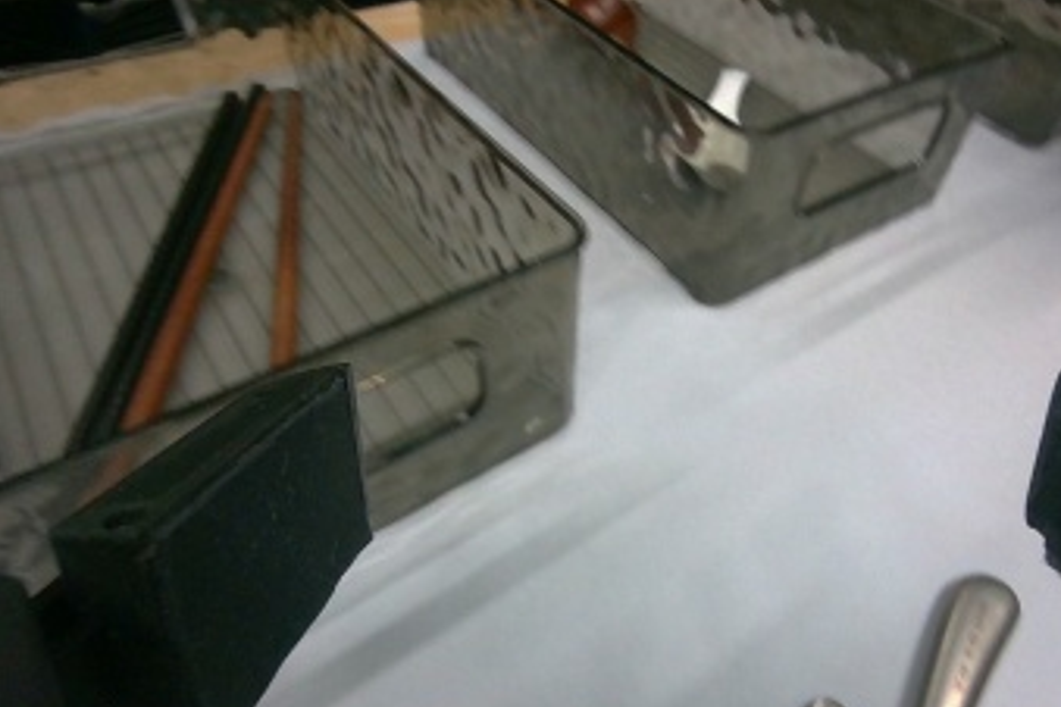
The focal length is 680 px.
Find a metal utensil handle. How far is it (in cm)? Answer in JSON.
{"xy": [984, 605], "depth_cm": 19.6}
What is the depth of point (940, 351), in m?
0.26
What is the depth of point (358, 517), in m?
0.09
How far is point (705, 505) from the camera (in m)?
0.21
